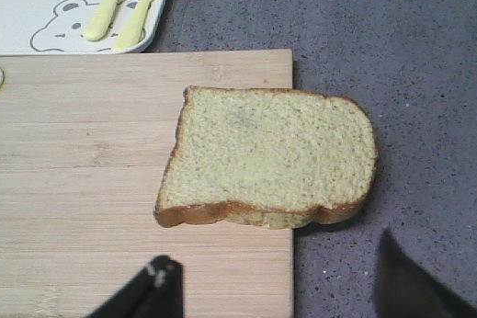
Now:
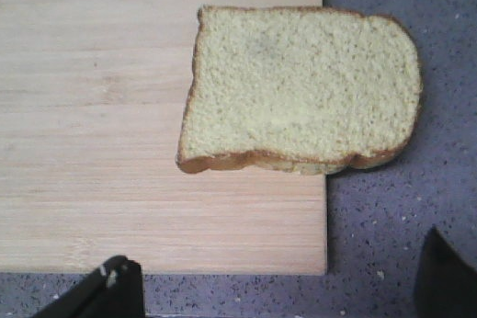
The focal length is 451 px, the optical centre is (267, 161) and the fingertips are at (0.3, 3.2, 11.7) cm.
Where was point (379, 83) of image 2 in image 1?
[339, 149]
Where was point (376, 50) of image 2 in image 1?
[337, 123]
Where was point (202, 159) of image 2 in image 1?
[178, 209]
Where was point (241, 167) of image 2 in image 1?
[214, 221]
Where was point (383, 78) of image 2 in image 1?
[343, 145]
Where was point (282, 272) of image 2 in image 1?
out of view
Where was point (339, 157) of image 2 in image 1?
[304, 208]
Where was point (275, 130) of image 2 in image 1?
[247, 185]
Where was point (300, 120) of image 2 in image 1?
[269, 177]
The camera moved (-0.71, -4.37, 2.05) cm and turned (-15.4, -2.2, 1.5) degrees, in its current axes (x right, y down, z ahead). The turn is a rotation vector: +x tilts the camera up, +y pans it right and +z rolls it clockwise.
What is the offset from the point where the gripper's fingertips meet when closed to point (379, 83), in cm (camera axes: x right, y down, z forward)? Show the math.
Match in image 1: (339, 149)
Lens distortion: small
Without the rotation = (339, 149) rotated by (15.4, 2.2, -1.5) degrees = (359, 21)
Disparity in y = 21 - 83 = -62 px
Pixels from centre = 21 - 161 = -140 px
Depth = (focal length * move down - pixels from centre * move ahead) / disparity = (451 * (-4.37) - (-140) * 2.05) / (-62) = (-1970.87 - (-287)) / (-62) = -1683.87 / (-62) = 27.2 cm
Right of the camera = (x - centre x) * depth / focal length = (379 - 267) * 27.2 / 451 = 6.8 cm
Down from the camera = (y - centre y) * depth / focal length = (83 - 161) * 27.2 / 451 = -4.7 cm
Offset = (right, down, depth) - fingertips = (6.8, -4.7, 27.2) - (0.3, 3.2, 11.7) = (6.5, -7.9, 15.5) cm
Is that point where the fingertips would close? no
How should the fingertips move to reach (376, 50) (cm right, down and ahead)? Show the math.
Match in image 1: (337, 123)
Lens distortion: small
Without the rotation = (337, 123) rotated by (15.4, 2.2, -1.5) degrees = (357, -8)
Disparity in y = -8 - 50 = -58 px
Pixels from centre = -8 - 161 = -169 px
Depth = (focal length * move down - pixels from centre * move ahead) / disparity = (451 * (-4.37) - (-169) * 2.05) / (-58) = (-1970.87 - (-346.45)) / (-58) = -1624.42 / (-58) = 28.0 cm
Right of the camera = (x - centre x) * depth / focal length = (376 - 267) * 28.0 / 451 = 6.8 cm
Down from the camera = (y - centre y) * depth / focal length = (50 - 161) * 28.0 / 451 = -6.9 cm
Offset = (right, down, depth) - fingertips = (6.8, -6.9, 28.0) - (0.3, 3.2, 11.7) = (6.5, -10.1, 16.3) cm
Is that point where the fingertips would close? no
